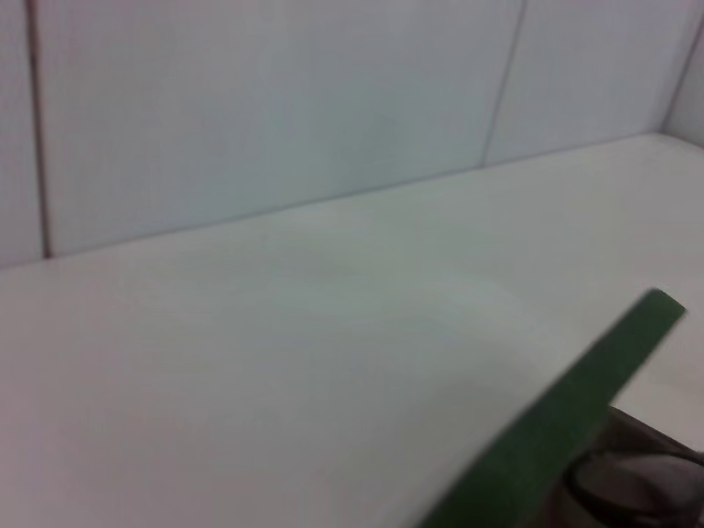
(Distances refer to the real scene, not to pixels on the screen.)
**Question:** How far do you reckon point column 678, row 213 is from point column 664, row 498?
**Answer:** 39.8cm

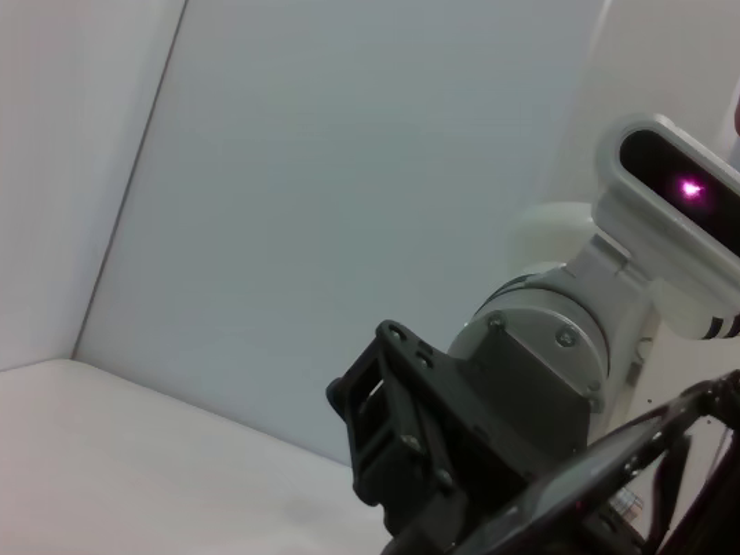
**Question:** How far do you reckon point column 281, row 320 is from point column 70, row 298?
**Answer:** 20.7cm

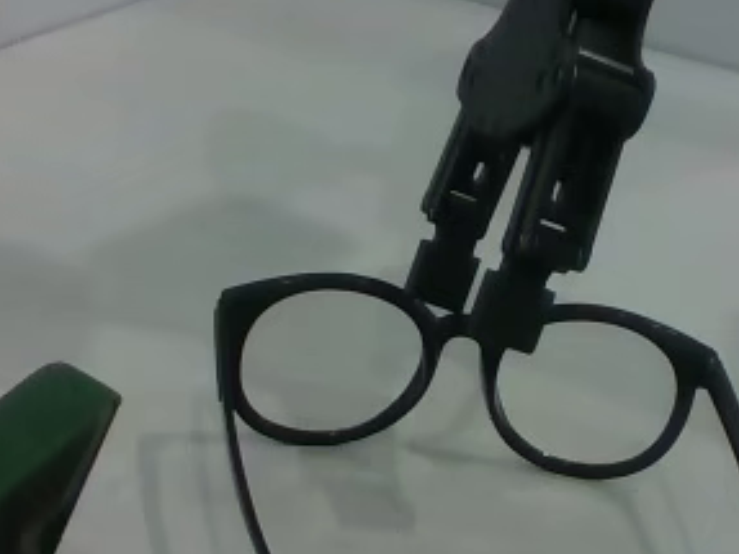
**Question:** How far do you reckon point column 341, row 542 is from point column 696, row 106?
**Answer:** 46.7cm

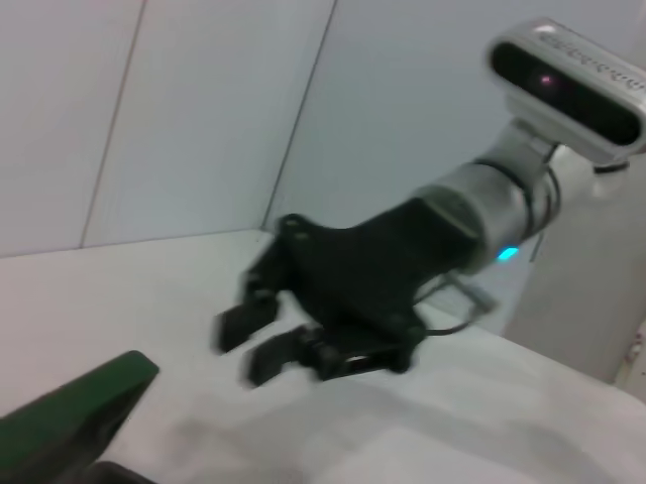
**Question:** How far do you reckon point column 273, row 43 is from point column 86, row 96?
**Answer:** 31.1cm

